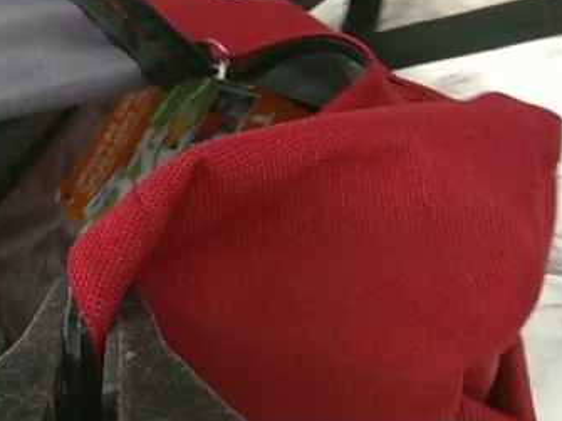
From where the picture was taken, pixel (237, 284) is about 15.3cm away.
When pixel (267, 307) and pixel (193, 415) are compared by distance to the camera, the closer is pixel (193, 415).
The depth of pixel (148, 72) exceeds that of pixel (59, 389) by 14.1cm.
The camera sees pixel (272, 307) at a depth of 15.6cm.
